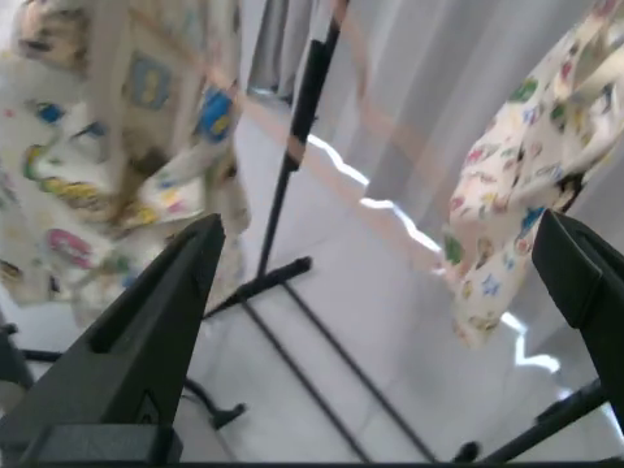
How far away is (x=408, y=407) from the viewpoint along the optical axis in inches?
44.60

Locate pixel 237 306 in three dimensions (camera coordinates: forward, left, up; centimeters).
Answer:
(122.5, 21.2, -20.7)

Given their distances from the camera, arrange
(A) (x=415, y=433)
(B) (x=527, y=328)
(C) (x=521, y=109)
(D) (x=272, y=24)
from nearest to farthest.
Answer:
1. (C) (x=521, y=109)
2. (A) (x=415, y=433)
3. (B) (x=527, y=328)
4. (D) (x=272, y=24)

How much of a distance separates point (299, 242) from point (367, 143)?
0.524 metres

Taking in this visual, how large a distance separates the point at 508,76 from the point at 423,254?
0.673m

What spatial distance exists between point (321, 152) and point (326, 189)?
0.761ft

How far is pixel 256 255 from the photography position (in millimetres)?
1374

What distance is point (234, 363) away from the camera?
1.105 meters

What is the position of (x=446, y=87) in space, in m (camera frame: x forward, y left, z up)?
(1.339, -0.440, 0.478)

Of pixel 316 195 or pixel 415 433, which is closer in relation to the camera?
pixel 415 433

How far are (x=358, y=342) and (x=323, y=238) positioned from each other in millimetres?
410

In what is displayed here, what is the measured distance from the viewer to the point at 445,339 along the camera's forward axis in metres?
1.311

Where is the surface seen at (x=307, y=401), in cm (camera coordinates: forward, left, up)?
(107.8, 1.1, -42.9)

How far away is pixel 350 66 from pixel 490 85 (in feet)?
1.960

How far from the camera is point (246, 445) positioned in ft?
3.189

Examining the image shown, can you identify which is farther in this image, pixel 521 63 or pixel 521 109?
pixel 521 63

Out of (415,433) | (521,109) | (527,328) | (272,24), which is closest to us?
(521,109)

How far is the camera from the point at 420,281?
57.27 inches

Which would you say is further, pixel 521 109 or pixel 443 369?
pixel 443 369

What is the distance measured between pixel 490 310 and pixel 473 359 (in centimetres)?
86.0

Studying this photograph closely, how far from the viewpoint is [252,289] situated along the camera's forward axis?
4.117 feet

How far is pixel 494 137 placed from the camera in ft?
2.115

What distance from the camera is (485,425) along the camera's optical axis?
114.1 centimetres
